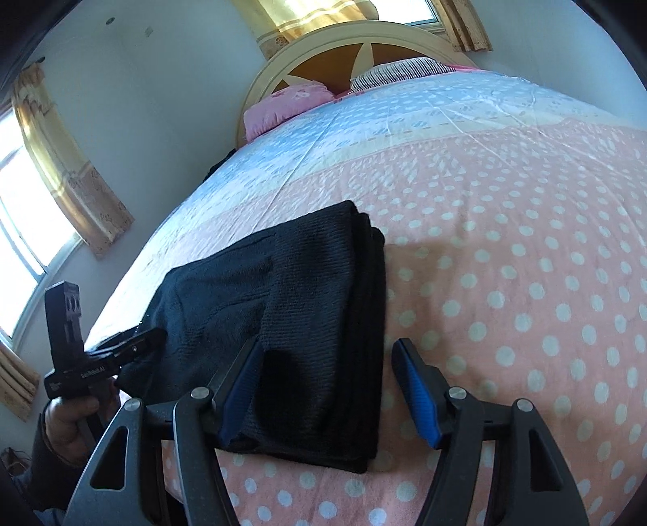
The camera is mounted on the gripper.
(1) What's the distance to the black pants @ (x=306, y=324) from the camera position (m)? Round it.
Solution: ~0.12 m
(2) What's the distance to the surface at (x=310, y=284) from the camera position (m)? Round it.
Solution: ~0.13 m
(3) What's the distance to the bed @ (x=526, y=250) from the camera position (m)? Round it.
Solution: ~0.11 m
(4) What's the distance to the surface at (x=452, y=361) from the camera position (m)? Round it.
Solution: ~0.10 m
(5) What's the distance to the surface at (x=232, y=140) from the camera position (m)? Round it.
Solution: ~1.78 m
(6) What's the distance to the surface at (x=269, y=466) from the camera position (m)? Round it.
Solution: ~0.11 m
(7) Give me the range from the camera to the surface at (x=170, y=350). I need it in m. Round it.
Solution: ~0.18 m
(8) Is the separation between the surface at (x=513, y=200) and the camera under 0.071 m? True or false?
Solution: False
